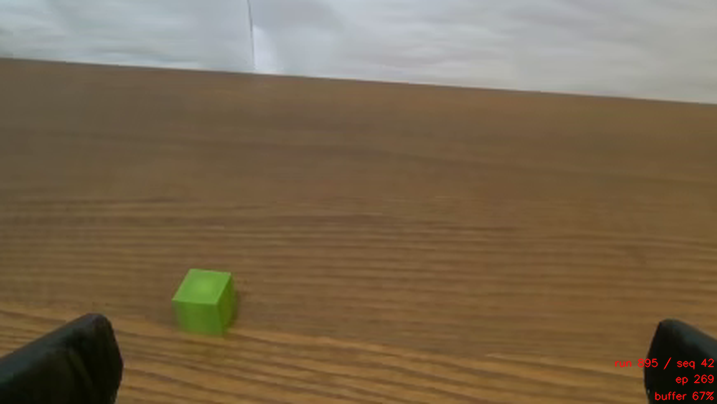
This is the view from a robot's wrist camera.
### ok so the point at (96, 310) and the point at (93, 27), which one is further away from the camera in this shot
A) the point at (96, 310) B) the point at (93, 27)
B

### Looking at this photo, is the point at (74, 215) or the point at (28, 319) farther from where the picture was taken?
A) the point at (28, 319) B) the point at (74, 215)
B

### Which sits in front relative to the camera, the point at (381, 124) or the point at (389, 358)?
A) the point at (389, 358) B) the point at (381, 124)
A

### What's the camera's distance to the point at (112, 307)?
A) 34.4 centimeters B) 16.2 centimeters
A

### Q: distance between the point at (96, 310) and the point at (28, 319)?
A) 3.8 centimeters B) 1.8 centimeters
A

